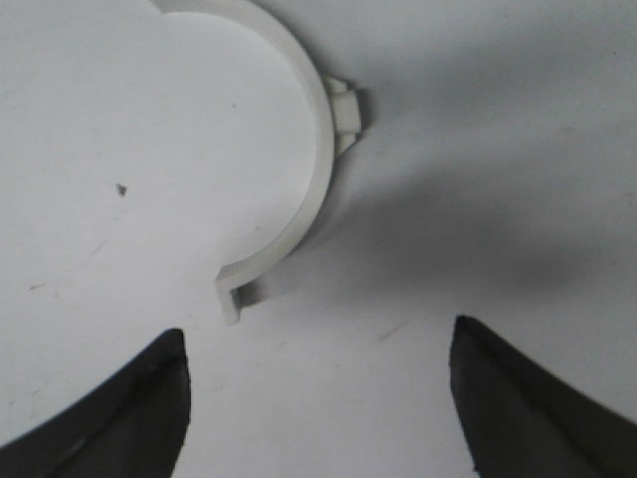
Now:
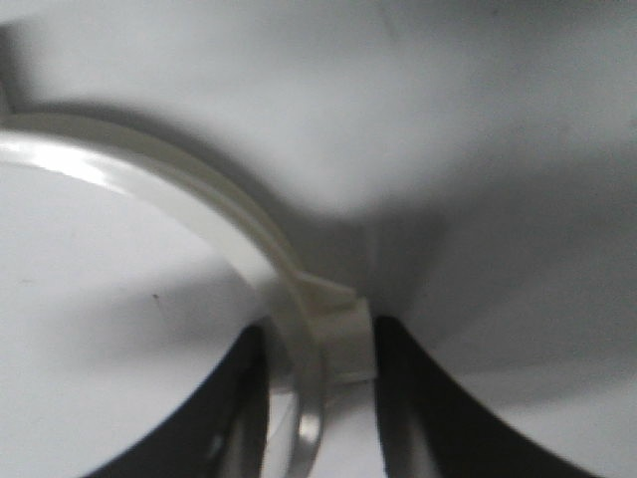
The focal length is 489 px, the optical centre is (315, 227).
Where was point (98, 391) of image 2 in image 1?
[193, 176]
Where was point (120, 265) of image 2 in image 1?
[210, 91]
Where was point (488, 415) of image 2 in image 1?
on the gripper
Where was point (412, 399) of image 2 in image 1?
on the gripper
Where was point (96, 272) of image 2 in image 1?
[197, 95]
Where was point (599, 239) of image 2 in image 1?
[471, 70]
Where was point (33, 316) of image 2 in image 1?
[160, 124]
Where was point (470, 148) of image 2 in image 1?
[394, 19]
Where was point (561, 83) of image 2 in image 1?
out of view
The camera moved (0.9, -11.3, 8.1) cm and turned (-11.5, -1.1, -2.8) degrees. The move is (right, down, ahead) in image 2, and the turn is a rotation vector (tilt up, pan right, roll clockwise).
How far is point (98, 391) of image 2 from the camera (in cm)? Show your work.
Same point in image 1: (193, 176)
Lens distortion: small
Without the rotation = (193, 176) rotated by (11.5, 1.1, 2.8) degrees = (203, 68)
Shift in y = 68 - 391 = -323 px
Pixels from centre = 68 - 227 = -159 px
Depth = (focal length × move down - pixels from centre × move ahead) / shift = (489 × (-11.3) - (-159) × 8.1) / (-323) = (-5525.7 - (-1287.9)) / (-323) = -4237.8 / (-323) = 13.1 cm
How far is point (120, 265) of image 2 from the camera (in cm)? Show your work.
Same point in image 1: (210, 91)
Lens distortion: small
Without the rotation = (210, 91) rotated by (11.5, 1.1, 2.8) degrees = (221, -27)
Shift in y = -27 - 265 = -292 px
Pixels from centre = -27 - 227 = -254 px
Depth = (focal length × move down - pixels from centre × move ahead) / shift = (489 × (-11.3) - (-254) × 8.1) / (-292) = (-5525.7 - (-2057.4)) / (-292) = -3468.3 / (-292) = 11.9 cm
